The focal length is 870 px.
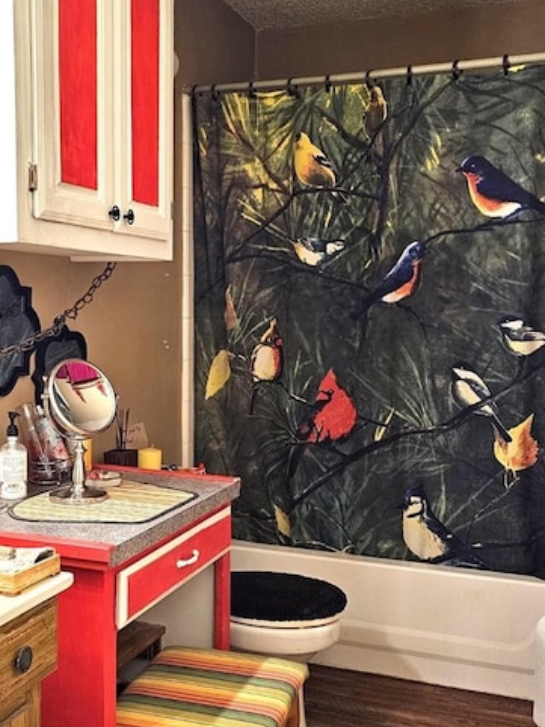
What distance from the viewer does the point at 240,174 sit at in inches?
124

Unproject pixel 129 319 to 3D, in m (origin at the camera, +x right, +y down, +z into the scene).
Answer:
(-0.48, -0.15, 2.87)

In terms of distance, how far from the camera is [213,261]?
127 inches

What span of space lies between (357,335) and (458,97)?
846 mm

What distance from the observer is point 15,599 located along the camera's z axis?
1389mm

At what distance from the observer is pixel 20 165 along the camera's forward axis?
166 cm

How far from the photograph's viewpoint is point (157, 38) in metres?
2.23

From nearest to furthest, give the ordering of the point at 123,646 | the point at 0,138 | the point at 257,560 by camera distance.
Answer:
the point at 0,138 < the point at 123,646 < the point at 257,560

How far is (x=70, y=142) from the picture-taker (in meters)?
1.82

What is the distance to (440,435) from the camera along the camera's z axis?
301cm

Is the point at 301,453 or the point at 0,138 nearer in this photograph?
the point at 0,138

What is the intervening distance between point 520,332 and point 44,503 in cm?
168

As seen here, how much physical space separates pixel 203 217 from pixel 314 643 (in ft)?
5.20

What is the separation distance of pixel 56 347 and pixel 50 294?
0.49ft

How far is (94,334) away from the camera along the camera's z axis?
8.63ft

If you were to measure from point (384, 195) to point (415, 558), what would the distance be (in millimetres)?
1258

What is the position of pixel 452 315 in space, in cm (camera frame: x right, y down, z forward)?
(60, -16, 297)

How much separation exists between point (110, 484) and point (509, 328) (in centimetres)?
146

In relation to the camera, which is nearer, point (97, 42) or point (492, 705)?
point (97, 42)

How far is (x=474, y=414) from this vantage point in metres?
2.96

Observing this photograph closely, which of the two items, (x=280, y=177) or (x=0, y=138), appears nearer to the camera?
(x=0, y=138)

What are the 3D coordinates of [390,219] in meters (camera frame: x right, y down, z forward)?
(0.40, -0.49, 3.01)

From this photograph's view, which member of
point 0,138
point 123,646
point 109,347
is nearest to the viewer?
point 0,138
